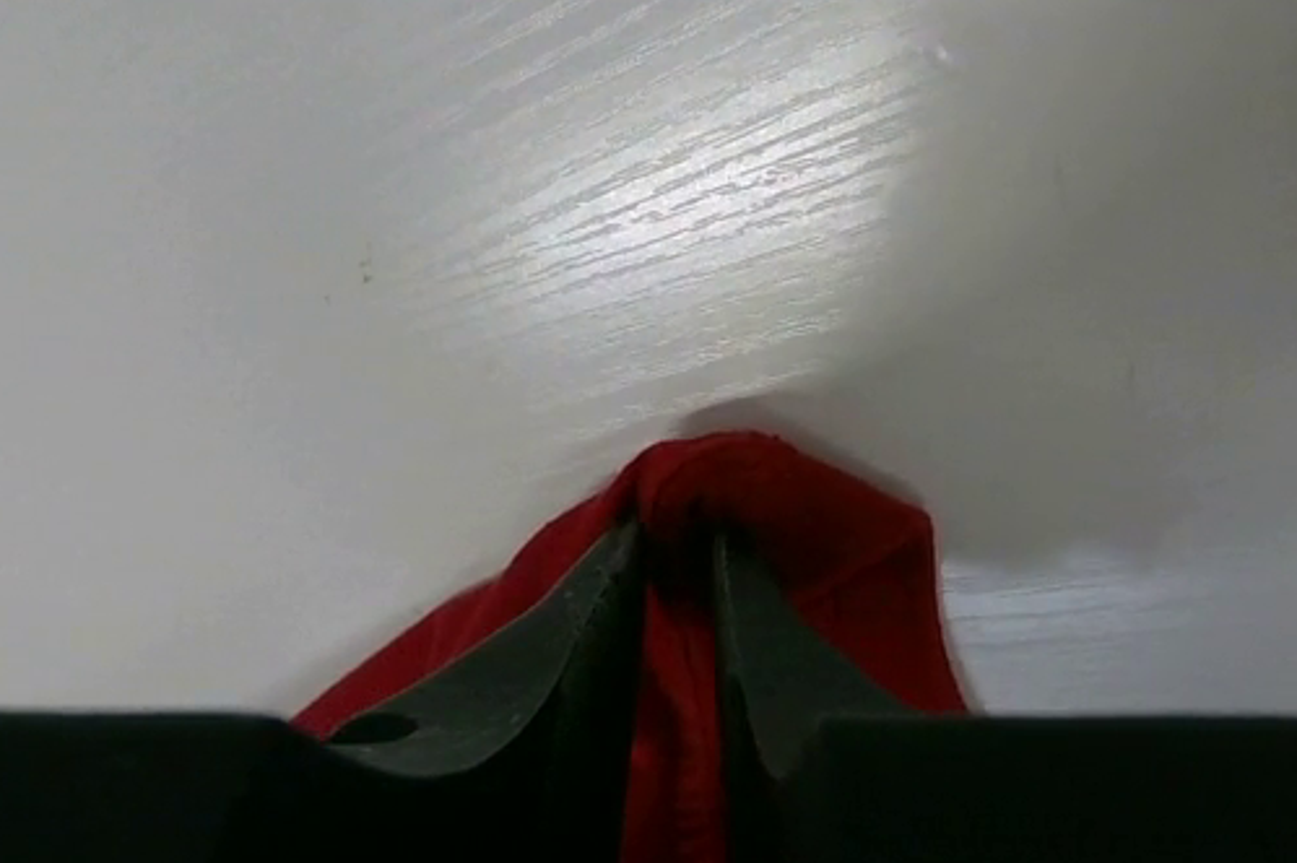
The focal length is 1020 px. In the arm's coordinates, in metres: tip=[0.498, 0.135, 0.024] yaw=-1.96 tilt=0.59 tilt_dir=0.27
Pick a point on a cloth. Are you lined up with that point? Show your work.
Cloth: at (853, 554)
Spot straight below the gripper: (677, 542)
Error right in the picture ≈ 0.026 m
Error up in the picture ≈ 0.003 m
Picture right, in the arm's axes = (cos(yaw), sin(yaw)) = (cos(-1.96), sin(-1.96)) = (-0.379, -0.925)
Picture up, in the arm's axes = (-sin(yaw), cos(yaw)) = (0.925, -0.379)
Move = error right × picture right + error up × picture up = 0.026 × (-0.379, -0.925) + 0.003 × (0.925, -0.379) = (-0.007, -0.025) m
New position = tip + move = (0.498, 0.135) + (-0.007, -0.025) = (0.491, 0.110) m
Length of the move = √((-0.007)² + (-0.025)²) = 0.026 m
Lined up (within 0.02 m)? 0.026 ≥ 0.02, so no
